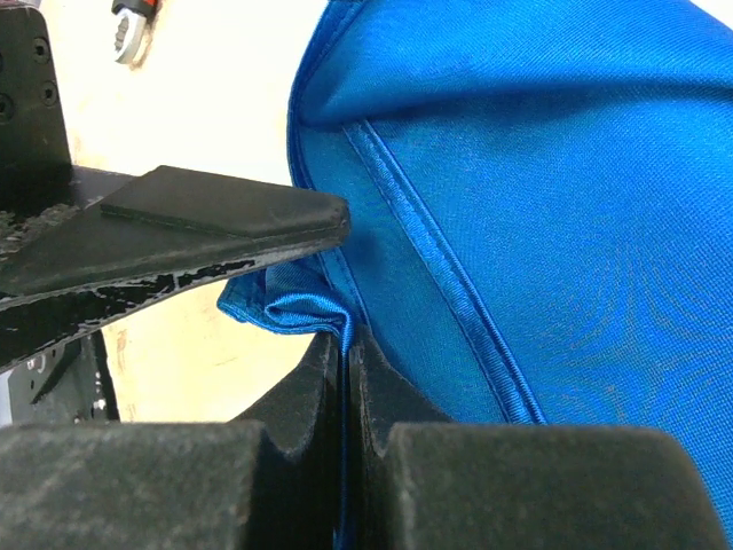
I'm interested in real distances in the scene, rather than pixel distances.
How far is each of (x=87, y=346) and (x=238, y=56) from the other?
0.19m

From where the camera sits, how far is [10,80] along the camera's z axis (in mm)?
113

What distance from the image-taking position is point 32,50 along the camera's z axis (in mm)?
117

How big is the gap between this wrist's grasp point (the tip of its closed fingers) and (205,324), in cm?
9.0

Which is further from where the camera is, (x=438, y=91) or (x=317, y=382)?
(x=438, y=91)

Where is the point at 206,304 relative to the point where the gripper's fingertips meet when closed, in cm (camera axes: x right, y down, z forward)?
(-6.3, -0.5, 6.5)

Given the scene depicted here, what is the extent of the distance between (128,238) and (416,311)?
2.86 inches

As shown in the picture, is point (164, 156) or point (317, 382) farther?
point (164, 156)

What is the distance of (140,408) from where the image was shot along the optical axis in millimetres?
243

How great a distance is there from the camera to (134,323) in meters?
0.26

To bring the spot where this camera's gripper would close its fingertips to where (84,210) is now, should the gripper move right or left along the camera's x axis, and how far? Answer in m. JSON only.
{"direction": "left", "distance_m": 0.058}

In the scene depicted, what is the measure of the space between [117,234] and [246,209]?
0.03 metres

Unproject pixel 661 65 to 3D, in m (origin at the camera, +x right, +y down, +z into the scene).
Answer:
(0.056, -0.040, 0.097)

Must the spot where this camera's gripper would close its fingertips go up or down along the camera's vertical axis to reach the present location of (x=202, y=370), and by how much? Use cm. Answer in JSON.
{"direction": "down", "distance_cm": 2.4}

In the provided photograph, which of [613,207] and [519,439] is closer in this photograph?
[519,439]

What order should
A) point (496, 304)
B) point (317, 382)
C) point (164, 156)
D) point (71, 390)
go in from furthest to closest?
point (71, 390) > point (164, 156) > point (496, 304) > point (317, 382)

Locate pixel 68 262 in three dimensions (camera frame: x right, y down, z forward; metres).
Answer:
(-0.058, -0.002, 0.094)

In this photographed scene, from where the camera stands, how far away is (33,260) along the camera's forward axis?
3.70 inches

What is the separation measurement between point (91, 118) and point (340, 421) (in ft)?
1.08

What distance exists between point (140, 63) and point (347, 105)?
207mm

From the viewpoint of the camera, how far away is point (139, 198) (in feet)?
0.38

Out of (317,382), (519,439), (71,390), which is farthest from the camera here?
(71,390)

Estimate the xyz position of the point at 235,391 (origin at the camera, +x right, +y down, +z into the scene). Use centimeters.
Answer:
(-5.3, 4.6, 19.6)

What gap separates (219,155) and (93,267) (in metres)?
0.14

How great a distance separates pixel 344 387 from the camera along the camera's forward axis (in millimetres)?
101

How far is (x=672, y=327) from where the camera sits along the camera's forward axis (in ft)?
0.33

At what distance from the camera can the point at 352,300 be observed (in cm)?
14.1
